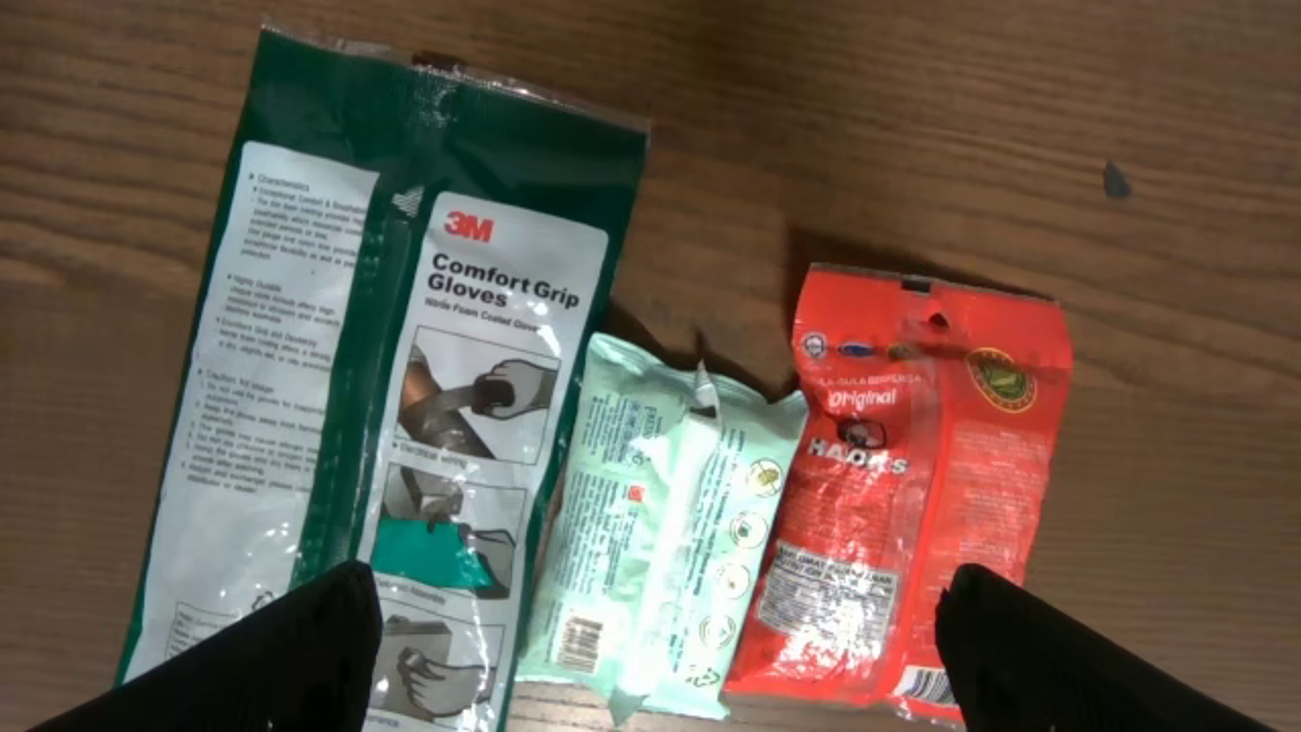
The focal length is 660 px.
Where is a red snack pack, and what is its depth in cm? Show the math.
Position in the image: (932, 358)
Opposite edges: (792, 477), (1036, 523)
Size in the image = sqrt((1036 - 792)^2 + (523 - 477)^2) = 248 px
Physical size ≈ 8.8 cm
Depth = focal length * physical size / size in the image = 660 * 8.8 / 248 = 23.4 cm
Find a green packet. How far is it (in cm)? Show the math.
Position in the image: (684, 444)
Opposite edges: (558, 514), (758, 568)
Size in the image = sqrt((758 - 558)^2 + (568 - 514)^2) = 207 px
Physical size ≈ 7.2 cm
Depth = focal length * physical size / size in the image = 660 * 7.2 / 207 = 23.0 cm
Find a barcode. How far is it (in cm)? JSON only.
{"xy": [580, 639], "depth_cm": 22.9}
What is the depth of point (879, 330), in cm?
23.4
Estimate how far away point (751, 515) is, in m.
0.227
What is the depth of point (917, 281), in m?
0.239
